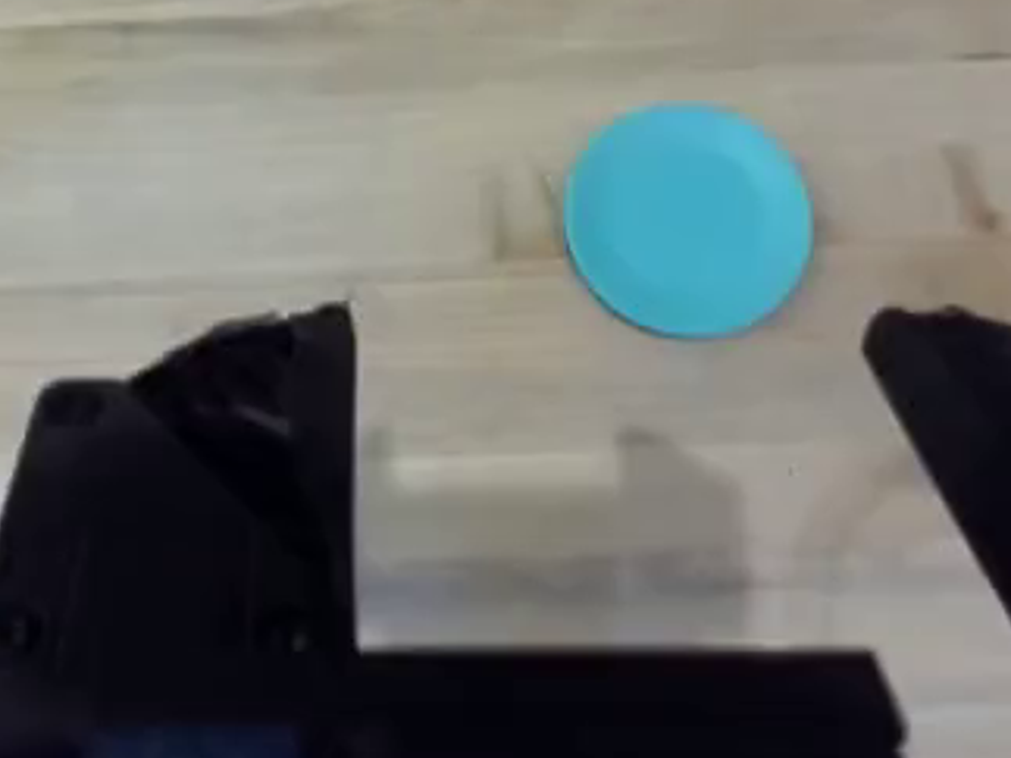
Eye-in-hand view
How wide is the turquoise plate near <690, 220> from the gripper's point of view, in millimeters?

Something like 114 mm.

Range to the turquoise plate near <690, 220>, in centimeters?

The camera is 53.9 cm from the turquoise plate near <690, 220>.

